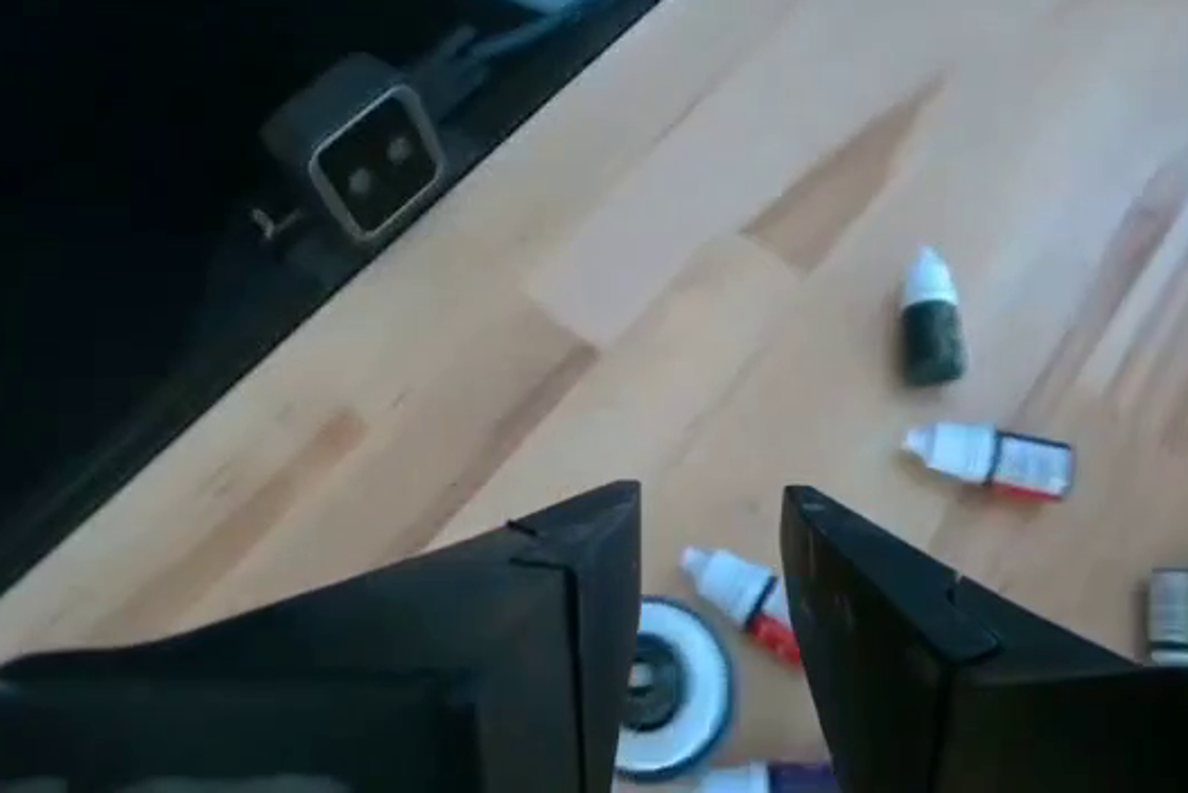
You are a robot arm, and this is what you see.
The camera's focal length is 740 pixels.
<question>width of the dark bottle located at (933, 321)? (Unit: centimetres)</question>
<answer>2 centimetres</answer>
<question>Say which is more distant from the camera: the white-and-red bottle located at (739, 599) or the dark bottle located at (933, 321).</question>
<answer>The dark bottle</answer>
